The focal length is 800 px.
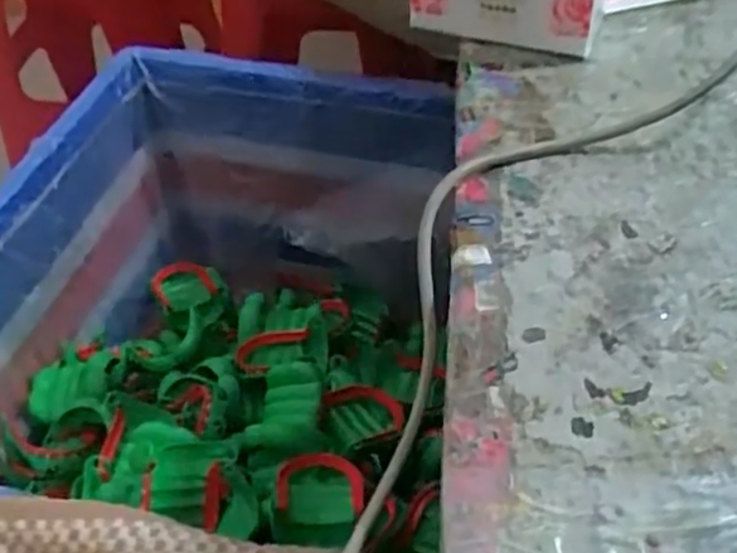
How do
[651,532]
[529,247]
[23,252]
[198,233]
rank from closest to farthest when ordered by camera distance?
[651,532] < [529,247] < [23,252] < [198,233]

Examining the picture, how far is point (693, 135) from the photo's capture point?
467mm

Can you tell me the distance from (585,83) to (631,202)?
104 mm

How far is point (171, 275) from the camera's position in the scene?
1127 millimetres

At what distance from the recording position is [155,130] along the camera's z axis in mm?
1065

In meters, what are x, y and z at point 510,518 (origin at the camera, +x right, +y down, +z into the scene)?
(0.059, 0.100, 0.334)

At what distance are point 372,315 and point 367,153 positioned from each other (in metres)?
0.225

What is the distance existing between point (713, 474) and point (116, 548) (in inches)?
17.83

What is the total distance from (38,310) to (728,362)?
80.0 centimetres

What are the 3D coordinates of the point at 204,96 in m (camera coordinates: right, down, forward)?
(-0.202, -0.224, 1.007)

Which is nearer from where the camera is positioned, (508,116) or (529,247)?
(529,247)

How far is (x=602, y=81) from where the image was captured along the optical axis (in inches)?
19.84

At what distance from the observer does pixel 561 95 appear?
0.499 meters

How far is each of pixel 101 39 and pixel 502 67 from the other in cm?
100.0

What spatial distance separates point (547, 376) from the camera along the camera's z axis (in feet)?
1.225

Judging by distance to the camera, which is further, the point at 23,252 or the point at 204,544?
the point at 23,252

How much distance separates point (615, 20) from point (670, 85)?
0.064m

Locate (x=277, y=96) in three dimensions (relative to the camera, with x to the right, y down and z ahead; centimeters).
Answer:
(-10.8, -21.7, 96.7)

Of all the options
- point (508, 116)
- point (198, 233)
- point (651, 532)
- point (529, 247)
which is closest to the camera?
point (651, 532)

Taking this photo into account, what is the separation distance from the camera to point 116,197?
1.036 m

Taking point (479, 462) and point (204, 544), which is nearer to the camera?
point (479, 462)

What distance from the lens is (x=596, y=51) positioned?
519 mm

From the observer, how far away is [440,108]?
2.916 ft
